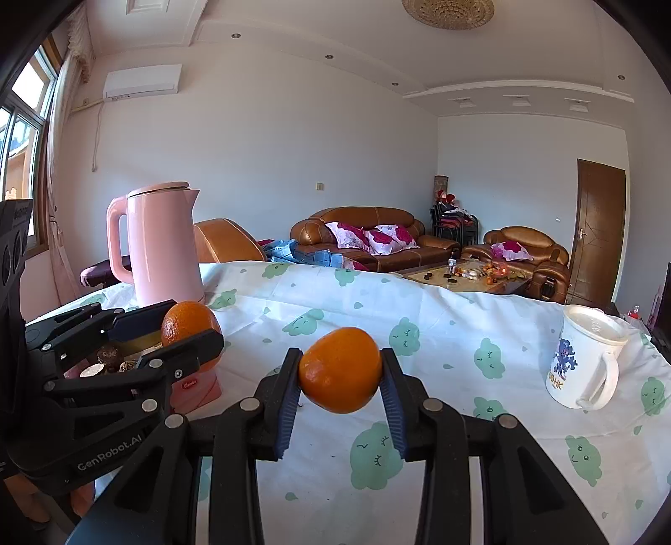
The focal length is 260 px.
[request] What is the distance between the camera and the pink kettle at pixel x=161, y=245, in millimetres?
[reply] 339
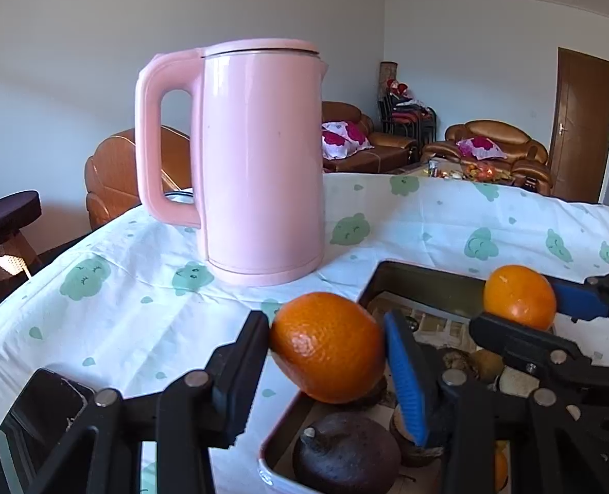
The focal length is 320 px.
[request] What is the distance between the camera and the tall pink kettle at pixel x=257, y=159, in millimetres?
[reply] 262
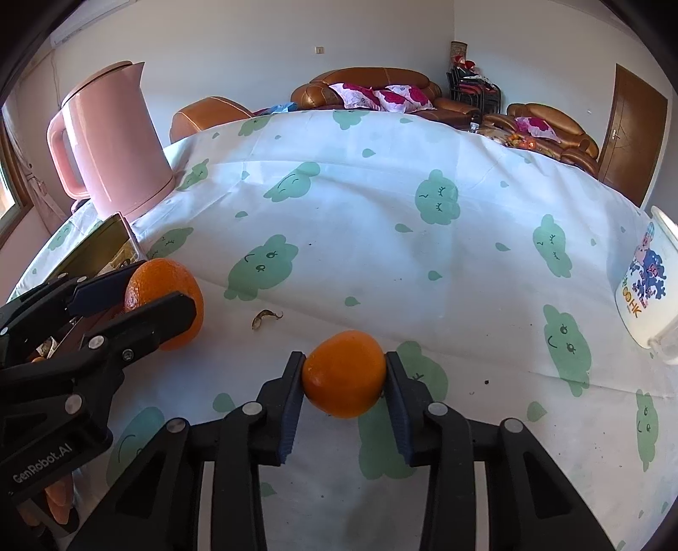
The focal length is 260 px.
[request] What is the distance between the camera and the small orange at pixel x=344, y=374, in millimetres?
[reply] 95
